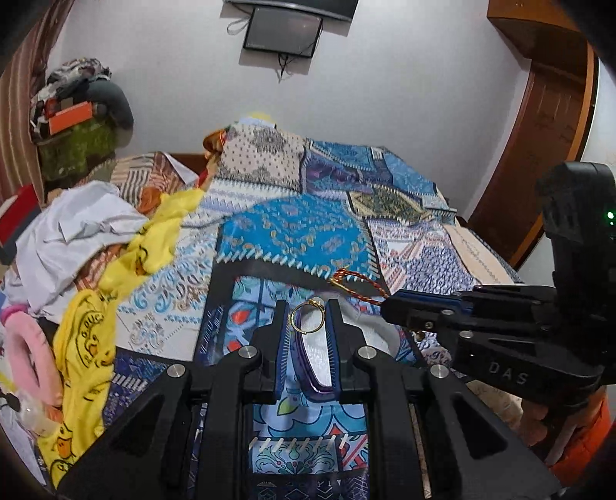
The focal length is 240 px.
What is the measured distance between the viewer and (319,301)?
0.22 metres

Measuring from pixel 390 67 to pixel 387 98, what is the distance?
9.12 inches

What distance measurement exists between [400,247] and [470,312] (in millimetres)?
263

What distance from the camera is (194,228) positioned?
1.217 feet

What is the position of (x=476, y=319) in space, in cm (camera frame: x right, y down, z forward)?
(8.8, 3.7, 9.8)

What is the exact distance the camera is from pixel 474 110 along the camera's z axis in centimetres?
133.3

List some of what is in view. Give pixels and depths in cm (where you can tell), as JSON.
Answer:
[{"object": "pink ring cushion", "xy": [27, 346]}, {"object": "blue patchwork quilt", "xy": [300, 227], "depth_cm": 35.5}, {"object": "thin gold bangle", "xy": [303, 318]}, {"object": "cord bracelet", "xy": [356, 286]}, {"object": "white-lined purple-edged jewelry case", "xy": [317, 357], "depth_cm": 17.8}]

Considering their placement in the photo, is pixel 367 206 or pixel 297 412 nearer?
pixel 297 412

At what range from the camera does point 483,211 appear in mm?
1818

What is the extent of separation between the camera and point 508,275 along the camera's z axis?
0.37m

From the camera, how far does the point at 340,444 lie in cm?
13.4

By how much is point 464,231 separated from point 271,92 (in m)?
1.28

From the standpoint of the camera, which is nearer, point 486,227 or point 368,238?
point 368,238

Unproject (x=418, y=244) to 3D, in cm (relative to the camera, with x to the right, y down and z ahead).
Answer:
(18.0, -0.5, 35.8)

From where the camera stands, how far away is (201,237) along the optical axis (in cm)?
27.7

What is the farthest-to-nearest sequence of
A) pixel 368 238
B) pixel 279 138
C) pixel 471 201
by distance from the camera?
pixel 471 201 → pixel 279 138 → pixel 368 238

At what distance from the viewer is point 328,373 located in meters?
0.17

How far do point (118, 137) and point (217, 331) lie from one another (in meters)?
1.72
